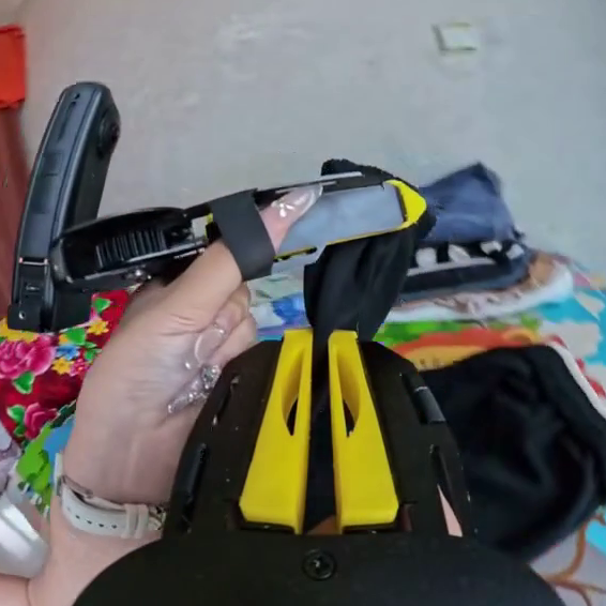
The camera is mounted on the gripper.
Would you say point (254,97) lies more than 200 cm from where the camera is? True or false? Answer: false
Ranking point (556,423) and point (271,472) by distance from the camera, which comes out farther? Answer: Depth comparison of point (556,423) and point (271,472): the farther is point (556,423).
For this image, determine the depth of point (573,453). Round it. Answer: The camera sees point (573,453) at a depth of 25 cm.
Depth to point (241,183), please. Round it. Answer: As far as I can tell, point (241,183) is 132 cm from the camera.
